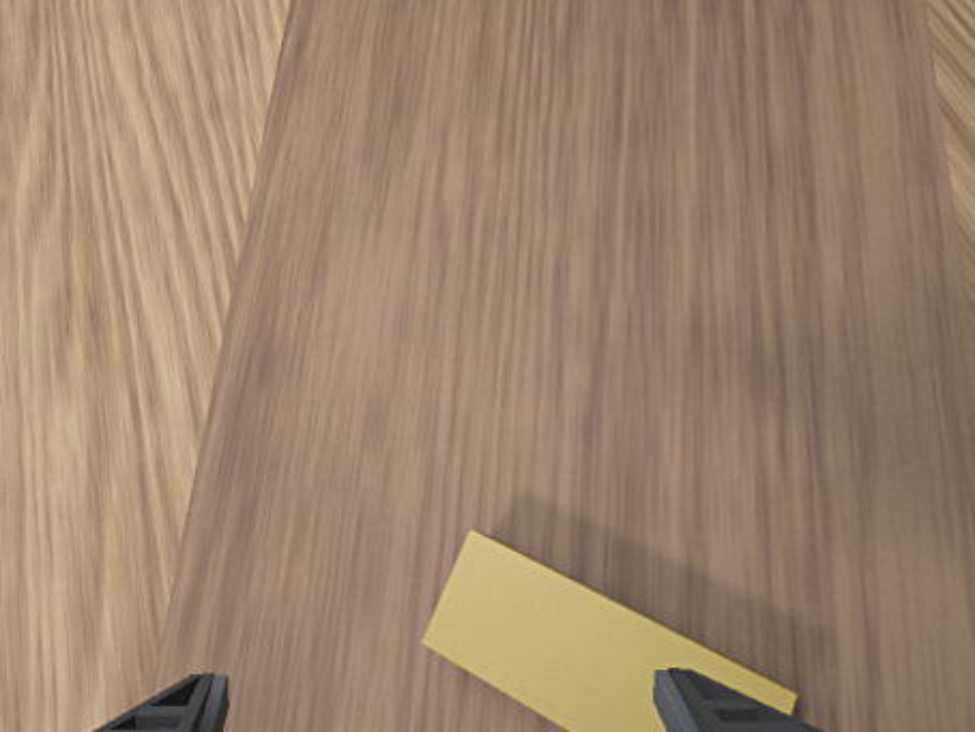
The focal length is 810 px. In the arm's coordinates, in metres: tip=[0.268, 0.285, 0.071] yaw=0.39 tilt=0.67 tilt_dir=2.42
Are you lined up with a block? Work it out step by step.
Block: pixel (576, 655)
Going straight down, the gripper lands at: (553, 653)
Gap right in the image ≈ 0.006 m
Gap up in the image ≈ 0.000 m
Image right, in the arm's axes = (cos(yaw), sin(yaw)) = (cos(0.39), sin(0.39)) = (0.925, 0.380)
Image up, in the arm's axes = (-sin(yaw), cos(yaw)) = (-0.380, 0.925)
Move = gap right · image right + gap up · image up = 0.006 · (0.925, 0.380) + 0.000 · (-0.380, 0.925) = (0.006, 0.002) m
Target = tip + move = (0.268, 0.285) + (0.006, 0.002) = (0.274, 0.287) m
Length of the move = √(0.006² + 0.002²) = 0.006 m
Lined up (within 0.02 m)? 0.006 < 0.02, so yes
